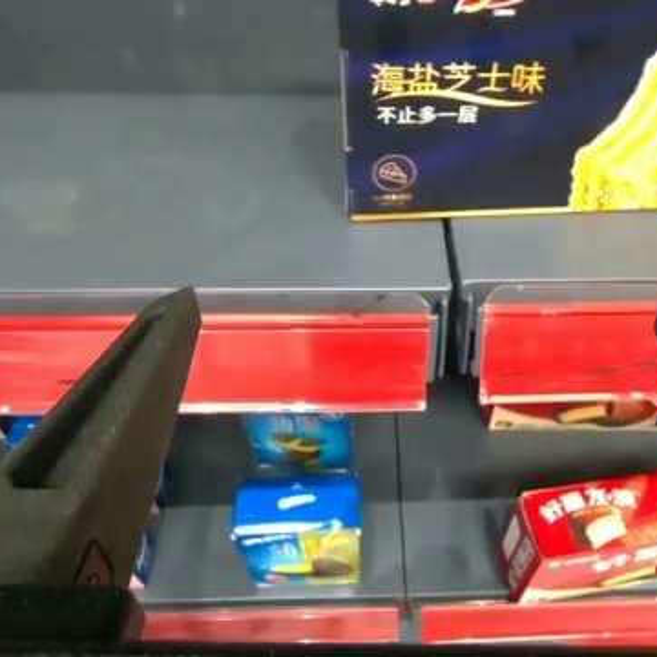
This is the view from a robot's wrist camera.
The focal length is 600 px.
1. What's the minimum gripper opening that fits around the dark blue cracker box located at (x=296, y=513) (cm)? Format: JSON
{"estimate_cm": 9.5}
